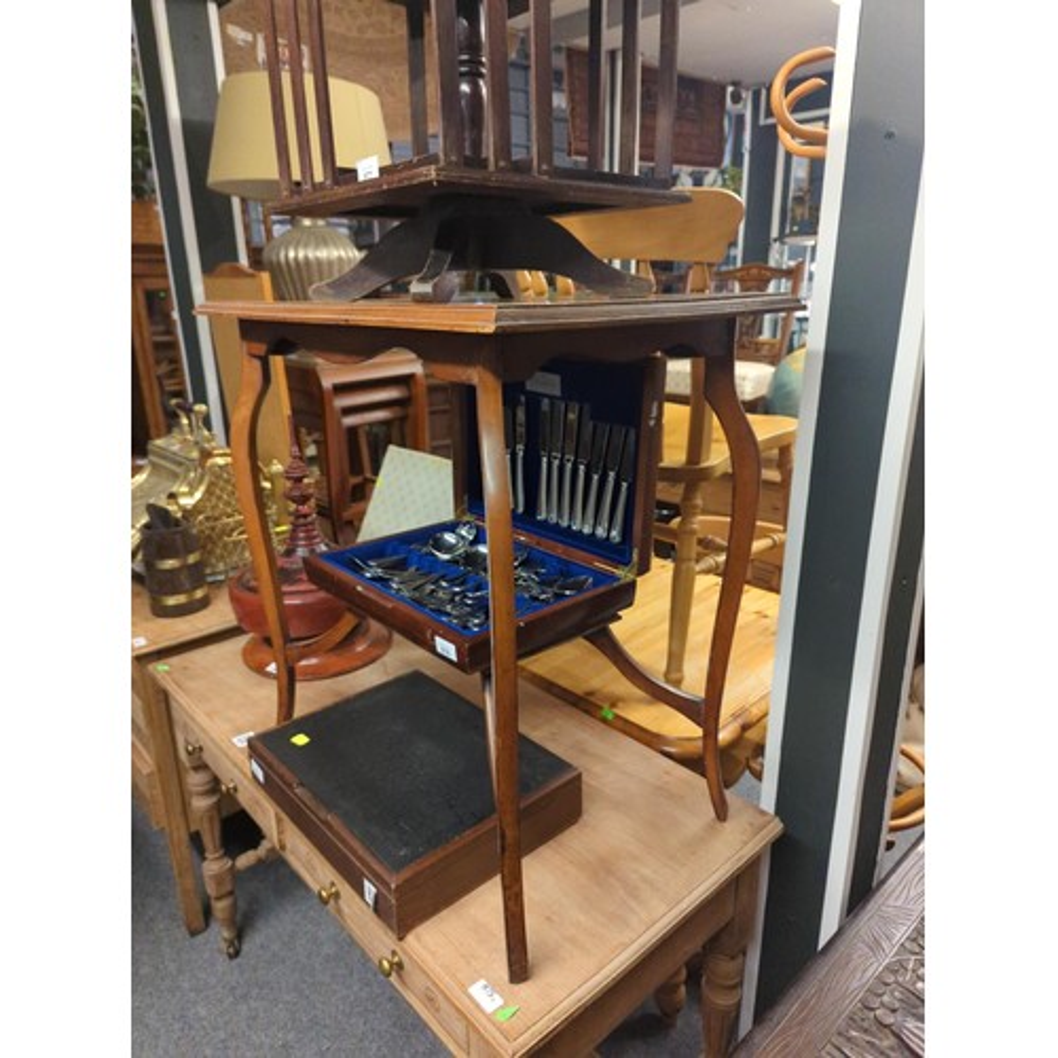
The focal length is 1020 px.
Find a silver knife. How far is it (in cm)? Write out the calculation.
Pixel: (568, 458)
Edges: (563, 527), (574, 400)
Apparent size = √((574 − 563)² + (527 − 400)²) = 127 px
True size ≈ 18.1 cm
Depth = focal length × true size / apparent size = 1020 × 18.1 / 127 = 145.4 cm
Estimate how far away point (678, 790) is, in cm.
138.9
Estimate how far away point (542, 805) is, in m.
1.268
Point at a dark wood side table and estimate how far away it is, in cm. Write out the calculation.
Pixel: (485, 371)
Edges: (453, 307), (523, 980)
Apparent size = √((523 − 453)² + (980 − 307)²) = 677 px
True size ≈ 70.5 cm
Depth = focal length × true size / apparent size = 1020 × 70.5 / 677 = 106.2 cm
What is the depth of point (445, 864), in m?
1.185
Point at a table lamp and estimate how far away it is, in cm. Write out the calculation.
Pixel: (261, 168)
Edges: (284, 75), (307, 299)
Apparent size = √((307 − 284)² + (299 − 75)²) = 225 px
True size ≈ 47.0 cm
Depth = focal length × true size / apparent size = 1020 × 47.0 / 225 = 213.1 cm
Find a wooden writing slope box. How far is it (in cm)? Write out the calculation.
Pixel: (407, 794)
Edges: (250, 760), (572, 824)
Apparent size = √((572 − 250)² + (824 − 760)²) = 328 px
True size ≈ 41.5 cm
Depth = focal length × true size / apparent size = 1020 × 41.5 / 328 = 129.1 cm
